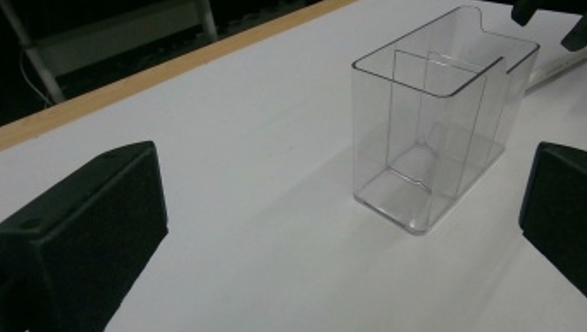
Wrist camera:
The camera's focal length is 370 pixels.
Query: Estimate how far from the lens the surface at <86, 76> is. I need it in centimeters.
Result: 194.0 centimeters
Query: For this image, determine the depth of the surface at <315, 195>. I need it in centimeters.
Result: 28.0 centimeters
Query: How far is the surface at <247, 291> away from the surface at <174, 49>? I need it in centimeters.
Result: 228.5 centimeters
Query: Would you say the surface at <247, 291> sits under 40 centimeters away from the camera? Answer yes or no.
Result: yes
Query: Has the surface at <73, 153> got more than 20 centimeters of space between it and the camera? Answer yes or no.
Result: yes
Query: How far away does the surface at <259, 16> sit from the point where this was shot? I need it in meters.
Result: 2.539 meters
